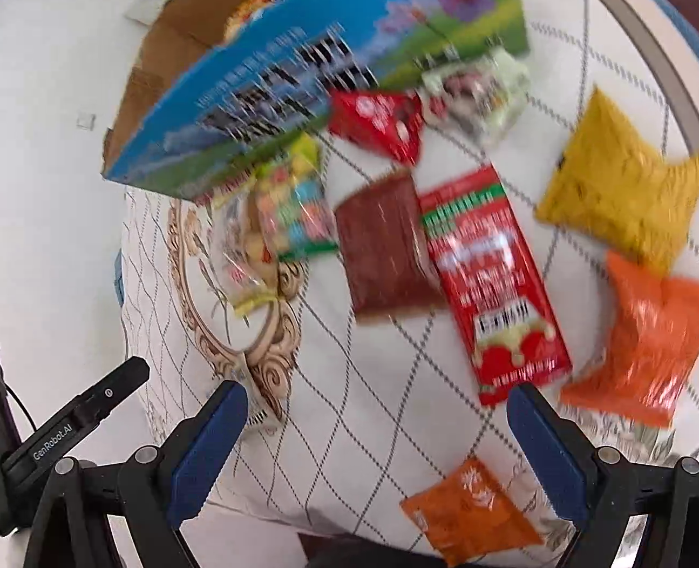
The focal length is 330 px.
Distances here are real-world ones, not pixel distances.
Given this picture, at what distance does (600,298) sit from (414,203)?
0.394 ft

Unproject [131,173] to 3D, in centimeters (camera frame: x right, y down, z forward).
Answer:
(-19.3, -9.6, 23.5)

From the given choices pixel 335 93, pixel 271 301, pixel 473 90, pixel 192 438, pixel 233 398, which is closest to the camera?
pixel 192 438

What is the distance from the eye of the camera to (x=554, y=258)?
0.157 meters

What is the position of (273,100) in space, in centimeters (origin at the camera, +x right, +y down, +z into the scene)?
(-5.3, -12.4, 19.7)

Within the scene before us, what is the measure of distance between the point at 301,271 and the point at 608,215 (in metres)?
0.212

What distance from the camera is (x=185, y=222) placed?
13.41 inches

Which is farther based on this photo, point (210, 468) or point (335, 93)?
point (335, 93)

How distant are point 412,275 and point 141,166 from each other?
237mm

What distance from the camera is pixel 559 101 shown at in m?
0.142

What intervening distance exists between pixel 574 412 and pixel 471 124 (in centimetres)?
17.4

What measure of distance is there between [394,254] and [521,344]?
0.089m

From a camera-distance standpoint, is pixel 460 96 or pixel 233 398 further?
pixel 460 96

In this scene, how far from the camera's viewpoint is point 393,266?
7.68 inches

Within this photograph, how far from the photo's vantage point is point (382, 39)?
15.3 cm

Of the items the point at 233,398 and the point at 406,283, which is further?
the point at 406,283

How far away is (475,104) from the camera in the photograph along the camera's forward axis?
0.161 metres

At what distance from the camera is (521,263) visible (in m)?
0.160

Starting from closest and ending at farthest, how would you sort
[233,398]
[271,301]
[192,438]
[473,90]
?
1. [192,438]
2. [233,398]
3. [473,90]
4. [271,301]

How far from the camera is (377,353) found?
222mm

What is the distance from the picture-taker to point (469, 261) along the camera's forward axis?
0.571 ft

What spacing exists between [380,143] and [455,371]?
0.490 feet

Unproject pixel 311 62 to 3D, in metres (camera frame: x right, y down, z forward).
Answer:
(-0.025, -0.133, 0.166)
